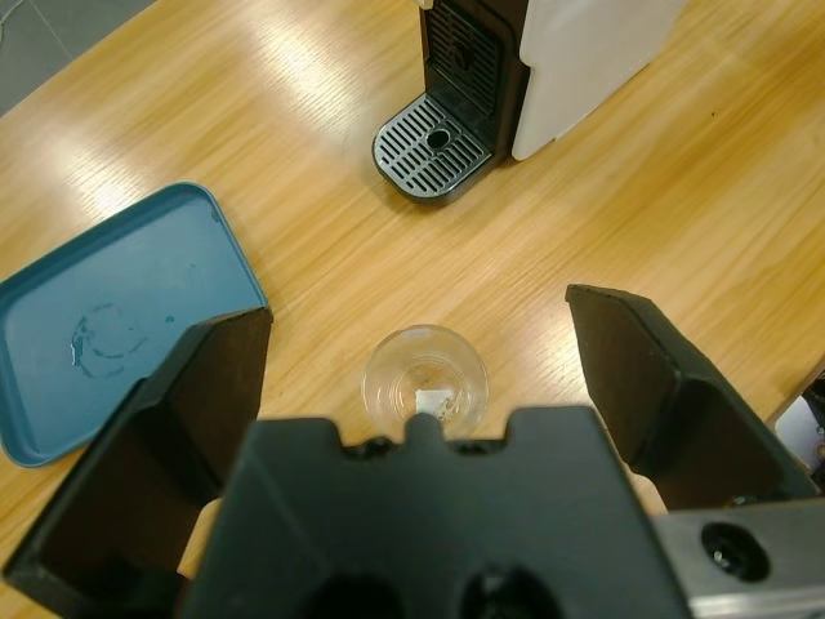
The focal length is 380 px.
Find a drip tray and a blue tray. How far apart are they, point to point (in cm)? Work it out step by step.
Drip tray: at (426, 151), depth ≈ 31.0 cm
Blue tray: at (98, 310), depth ≈ 32.2 cm
Gap across the image ≈ 30.6 cm
Depth gap = 32.2 − 31.0 = 1.2 cm
Distance = √(gap across the image² + depth gap²) = √(30.6² + 1.2²) = 30.6 cm
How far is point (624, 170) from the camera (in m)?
0.324
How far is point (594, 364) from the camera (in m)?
0.105
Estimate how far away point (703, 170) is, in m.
0.319
